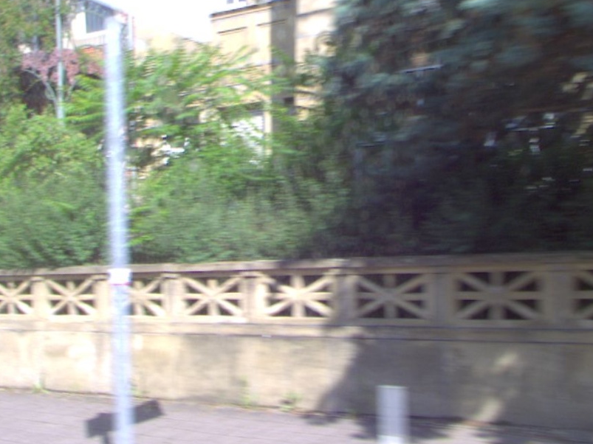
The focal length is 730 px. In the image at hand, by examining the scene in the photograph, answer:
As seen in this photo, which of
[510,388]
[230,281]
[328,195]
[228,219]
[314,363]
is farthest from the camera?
[328,195]

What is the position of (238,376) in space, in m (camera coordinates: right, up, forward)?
(-0.57, -1.46, 7.02)

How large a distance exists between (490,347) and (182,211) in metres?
3.43

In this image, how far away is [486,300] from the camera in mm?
6169

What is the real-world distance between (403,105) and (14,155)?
9058 mm

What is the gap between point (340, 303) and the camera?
21.8 feet

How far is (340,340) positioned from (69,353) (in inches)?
128

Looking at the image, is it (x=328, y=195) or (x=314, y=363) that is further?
(x=328, y=195)

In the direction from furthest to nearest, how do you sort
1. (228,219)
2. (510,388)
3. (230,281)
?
(228,219), (230,281), (510,388)

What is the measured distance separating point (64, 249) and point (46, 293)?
55cm

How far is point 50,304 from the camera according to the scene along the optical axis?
8.18 m

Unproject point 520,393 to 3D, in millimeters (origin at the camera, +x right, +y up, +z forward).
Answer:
(1821, -1351, 5951)

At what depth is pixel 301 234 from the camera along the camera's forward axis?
7.15 meters

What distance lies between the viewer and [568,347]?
230 inches

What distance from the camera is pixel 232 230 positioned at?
7839 millimetres

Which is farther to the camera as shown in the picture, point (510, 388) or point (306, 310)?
point (306, 310)

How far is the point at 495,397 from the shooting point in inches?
238

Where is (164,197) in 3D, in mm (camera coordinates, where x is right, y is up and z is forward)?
(-1428, 255, 7779)

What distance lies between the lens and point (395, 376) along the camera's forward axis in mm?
6368

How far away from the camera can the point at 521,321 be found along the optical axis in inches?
240

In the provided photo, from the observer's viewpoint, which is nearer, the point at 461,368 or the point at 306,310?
the point at 461,368

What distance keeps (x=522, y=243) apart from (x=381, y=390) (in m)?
1.75

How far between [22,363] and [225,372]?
2.74 metres
